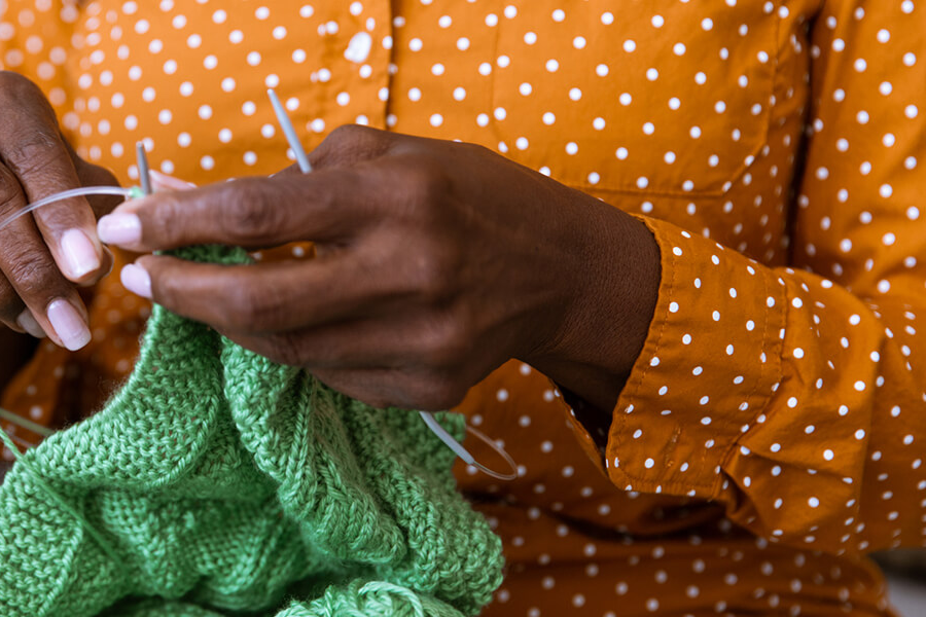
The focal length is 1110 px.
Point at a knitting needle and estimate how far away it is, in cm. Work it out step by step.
Position in the image: (423, 415)
Opposite edges: (266, 93), (499, 478)
Span in pixels = sqrt((499 - 266)^2 + (478 - 93)^2) = 450 px
Physical span: about 13.9 cm
Depth = focal length * physical span / span in pixels = 1110 * 13.9 / 450 = 34.3 cm
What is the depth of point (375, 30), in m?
0.42
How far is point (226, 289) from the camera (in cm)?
27.8
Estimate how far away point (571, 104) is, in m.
0.41
